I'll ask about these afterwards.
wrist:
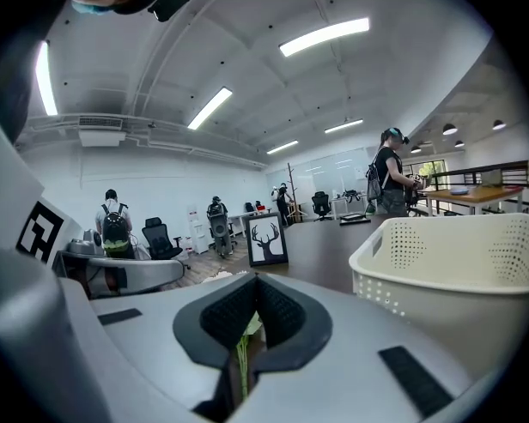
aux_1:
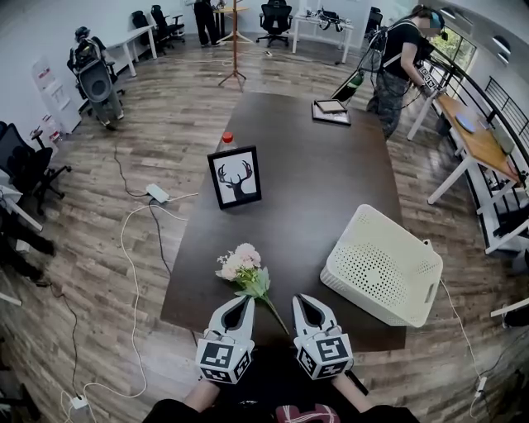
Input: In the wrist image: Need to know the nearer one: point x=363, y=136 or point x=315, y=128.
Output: Point x=363, y=136.
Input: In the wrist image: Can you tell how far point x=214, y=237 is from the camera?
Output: Roughly 272 centimetres.
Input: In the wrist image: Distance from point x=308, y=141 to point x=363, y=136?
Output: Roughly 209 centimetres.
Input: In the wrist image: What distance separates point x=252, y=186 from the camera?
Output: Roughly 549 centimetres.
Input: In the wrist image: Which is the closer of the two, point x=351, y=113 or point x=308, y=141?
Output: Point x=351, y=113.
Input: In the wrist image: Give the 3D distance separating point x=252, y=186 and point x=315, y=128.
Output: Roughly 352 centimetres.
